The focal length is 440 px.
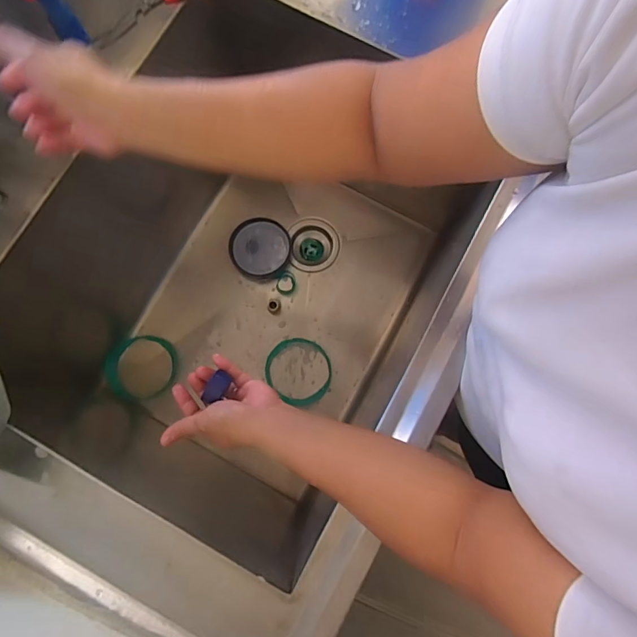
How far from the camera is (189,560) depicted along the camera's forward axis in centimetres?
43.7

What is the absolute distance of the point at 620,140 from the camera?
0.623 ft

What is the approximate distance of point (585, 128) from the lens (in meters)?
0.201

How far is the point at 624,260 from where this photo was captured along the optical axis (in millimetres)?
207

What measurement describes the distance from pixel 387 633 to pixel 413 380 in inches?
19.35

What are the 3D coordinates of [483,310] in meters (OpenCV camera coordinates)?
(0.118, -0.005, 0.313)

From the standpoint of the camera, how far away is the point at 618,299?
216 millimetres

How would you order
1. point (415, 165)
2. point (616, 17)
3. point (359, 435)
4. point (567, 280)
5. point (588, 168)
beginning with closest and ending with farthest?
point (616, 17) < point (588, 168) < point (567, 280) < point (415, 165) < point (359, 435)

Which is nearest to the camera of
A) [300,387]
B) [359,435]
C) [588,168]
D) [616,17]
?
[616,17]

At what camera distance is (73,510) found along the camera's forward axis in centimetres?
44.7

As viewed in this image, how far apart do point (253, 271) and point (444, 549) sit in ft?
2.114

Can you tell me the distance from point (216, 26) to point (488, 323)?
53.3 cm

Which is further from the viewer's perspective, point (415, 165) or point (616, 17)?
point (415, 165)

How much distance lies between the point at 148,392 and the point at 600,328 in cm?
79.7

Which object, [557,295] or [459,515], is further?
[459,515]

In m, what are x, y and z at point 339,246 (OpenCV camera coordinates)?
(0.043, -0.151, 0.913)

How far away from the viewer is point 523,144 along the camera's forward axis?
0.247 m

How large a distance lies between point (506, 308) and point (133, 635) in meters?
0.448

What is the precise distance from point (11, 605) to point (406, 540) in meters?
0.357

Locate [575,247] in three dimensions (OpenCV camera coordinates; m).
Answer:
(0.135, -0.037, 0.231)

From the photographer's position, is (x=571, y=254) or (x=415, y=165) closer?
(x=571, y=254)

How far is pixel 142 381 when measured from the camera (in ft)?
2.808

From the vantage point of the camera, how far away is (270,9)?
22.46 inches
